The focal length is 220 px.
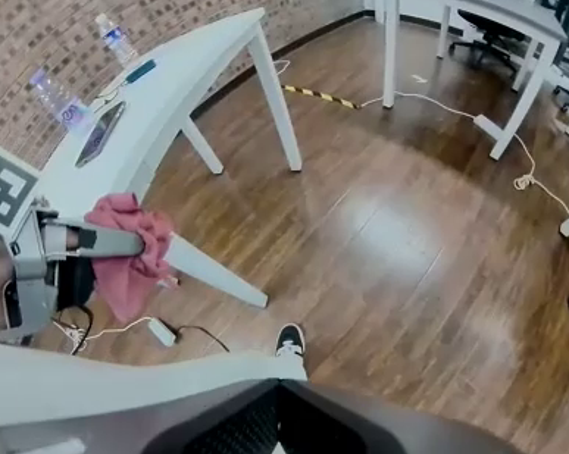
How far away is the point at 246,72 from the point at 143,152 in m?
2.03

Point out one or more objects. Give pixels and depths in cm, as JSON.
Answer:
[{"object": "cloth", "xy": [128, 268], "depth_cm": 22.4}, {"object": "leg", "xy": [210, 278], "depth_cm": 53.8}]

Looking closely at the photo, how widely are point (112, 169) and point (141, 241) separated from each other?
168 mm

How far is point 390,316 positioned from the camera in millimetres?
752

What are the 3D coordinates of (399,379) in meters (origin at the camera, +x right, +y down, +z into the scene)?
(0.425, 0.538, 0.628)

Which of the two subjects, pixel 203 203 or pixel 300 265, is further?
pixel 203 203

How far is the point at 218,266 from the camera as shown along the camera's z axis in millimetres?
555

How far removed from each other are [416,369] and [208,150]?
144.6 cm

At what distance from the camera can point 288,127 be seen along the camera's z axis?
0.98 metres

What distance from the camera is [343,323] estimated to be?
30.74 inches

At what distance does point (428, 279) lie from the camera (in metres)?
0.78

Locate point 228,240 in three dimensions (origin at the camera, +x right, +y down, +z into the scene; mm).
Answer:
(-280, 62, 1099)

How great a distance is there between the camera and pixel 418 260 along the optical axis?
0.83 metres

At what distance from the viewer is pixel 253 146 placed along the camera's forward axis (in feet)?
4.62

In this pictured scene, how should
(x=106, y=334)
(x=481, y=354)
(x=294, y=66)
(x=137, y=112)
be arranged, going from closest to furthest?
(x=137, y=112), (x=481, y=354), (x=106, y=334), (x=294, y=66)

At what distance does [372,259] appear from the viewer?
2.881 ft

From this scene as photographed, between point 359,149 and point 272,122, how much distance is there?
2.072 ft

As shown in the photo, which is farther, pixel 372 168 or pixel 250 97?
pixel 250 97
